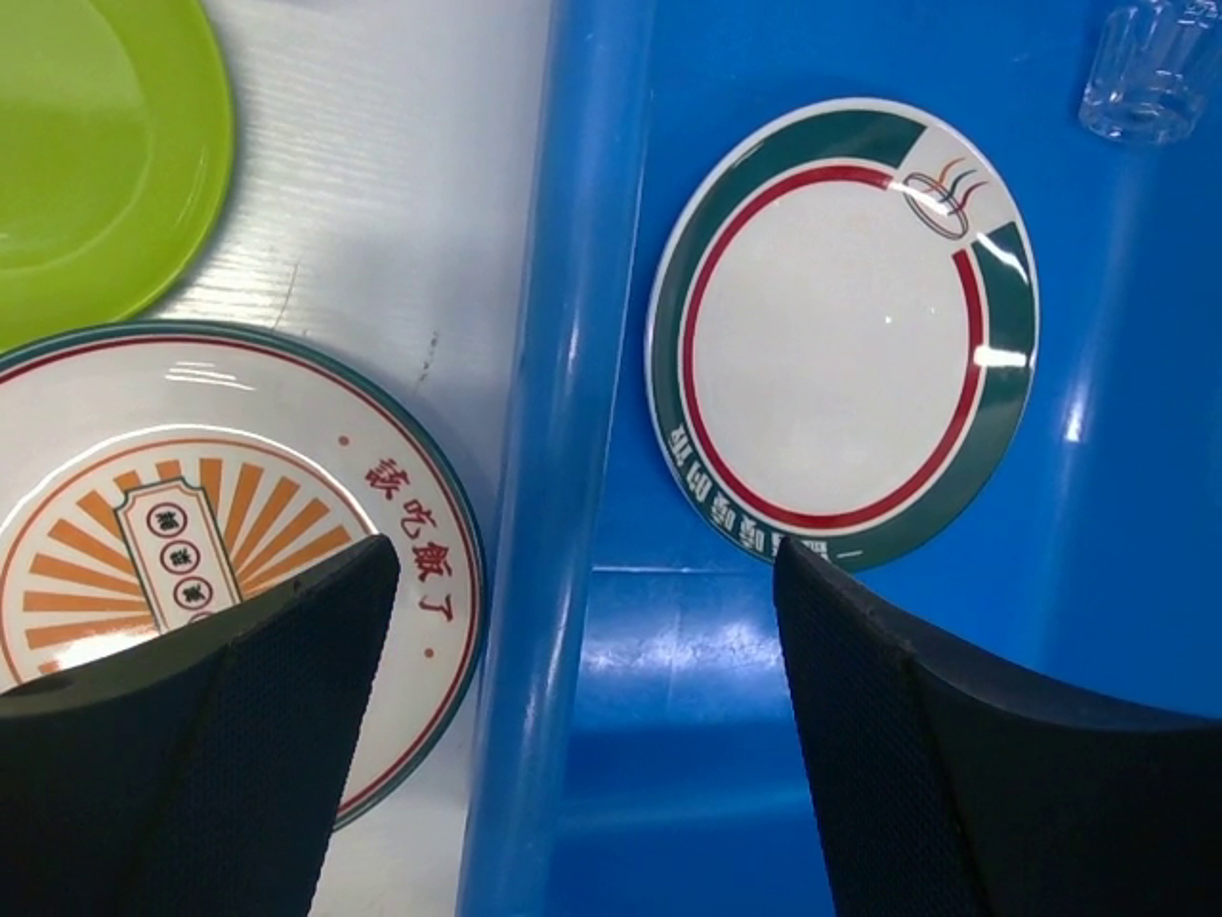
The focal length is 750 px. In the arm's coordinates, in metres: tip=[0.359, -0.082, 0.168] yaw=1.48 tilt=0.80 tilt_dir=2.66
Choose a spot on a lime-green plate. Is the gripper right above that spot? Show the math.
Lime-green plate: pixel (117, 106)
Where the gripper would land: (561, 534)
Gap right in the picture ~ -0.103 m
Gap up in the picture ~ 0.115 m
Picture right, in the arm's axes = (cos(yaw), sin(yaw)) = (cos(1.48), sin(1.48)) = (0.091, 0.996)
Picture up, in the arm's axes = (-sin(yaw), cos(yaw)) = (-0.996, 0.091)
Move = gap right * picture right + gap up * picture up = -0.103 * (0.091, 0.996) + 0.115 * (-0.996, 0.091) = (-0.124, -0.092) m
Goal = tip + move = (0.359, -0.082) + (-0.124, -0.092) = (0.235, -0.174) m
Distance to move = sqrt((-0.124)**2 + (-0.092)**2) = 0.154 m
Lined up (within 0.02 m)? 0.154 >= 0.02, so no
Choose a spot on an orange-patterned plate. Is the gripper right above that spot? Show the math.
Orange-patterned plate: pixel (193, 463)
Where the gripper would land: (561, 534)
Gap right in the picture ~ -0.090 m
Gap up in the picture ~ 0.000 m
Picture right, in the arm's axes = (cos(yaw), sin(yaw)) = (cos(1.48), sin(1.48)) = (0.091, 0.996)
Picture up, in the arm's axes = (-sin(yaw), cos(yaw)) = (-0.996, 0.091)
Move = gap right * picture right + gap up * picture up = -0.090 * (0.091, 0.996) + 0.000 * (-0.996, 0.091) = (-0.008, -0.090) m
Goal = tip + move = (0.359, -0.082) + (-0.008, -0.090) = (0.351, -0.172) m
Distance to move = sqrt((-0.008)**2 + (-0.090)**2) = 0.090 m
Lined up (within 0.02 m)? 0.090 >= 0.02, so no
